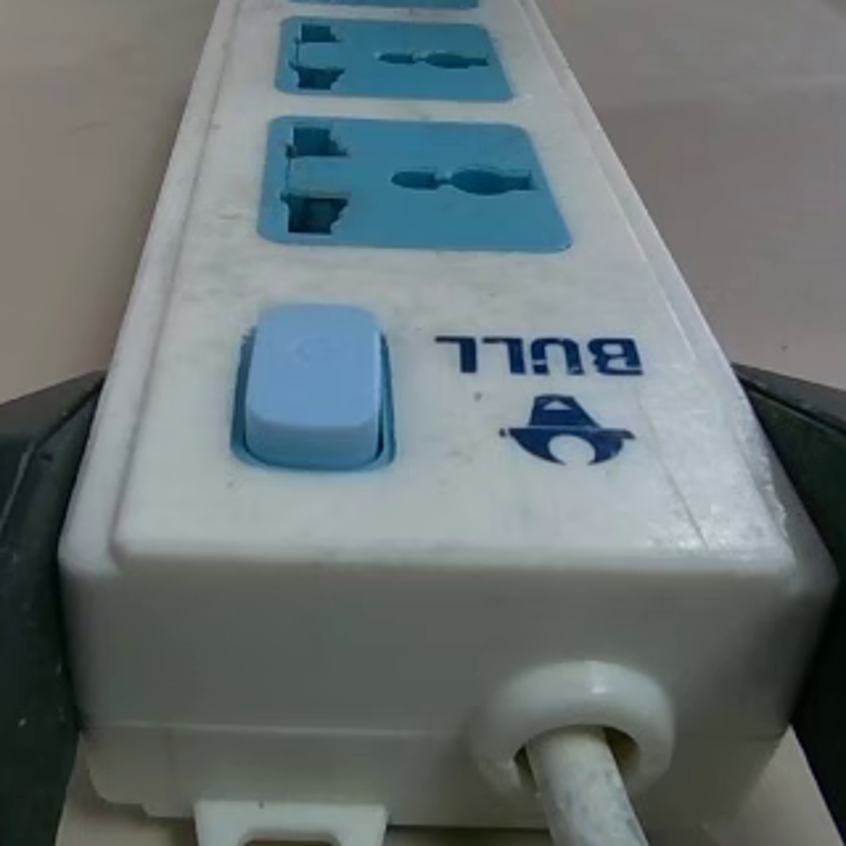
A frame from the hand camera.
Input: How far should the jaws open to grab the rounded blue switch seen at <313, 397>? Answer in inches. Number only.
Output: 0.4
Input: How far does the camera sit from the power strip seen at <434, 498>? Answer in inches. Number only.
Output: 3.1
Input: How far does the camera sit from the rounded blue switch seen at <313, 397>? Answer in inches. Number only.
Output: 3.2
